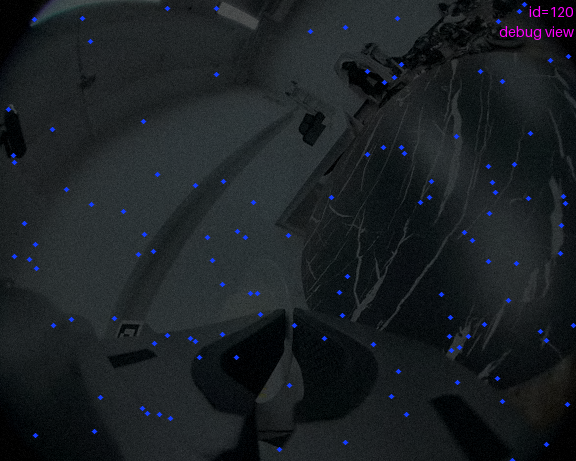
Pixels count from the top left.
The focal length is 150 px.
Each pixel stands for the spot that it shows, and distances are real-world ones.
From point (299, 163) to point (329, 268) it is 2.07 m.
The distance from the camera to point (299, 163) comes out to 2.10 m.
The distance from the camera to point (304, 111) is 3.40 m.
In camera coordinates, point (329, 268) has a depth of 0.34 m.
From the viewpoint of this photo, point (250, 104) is 2.25 m away.
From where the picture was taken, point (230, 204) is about 1.30 m away.
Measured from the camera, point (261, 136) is 1.96 m away.
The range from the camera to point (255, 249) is 1.19 m.
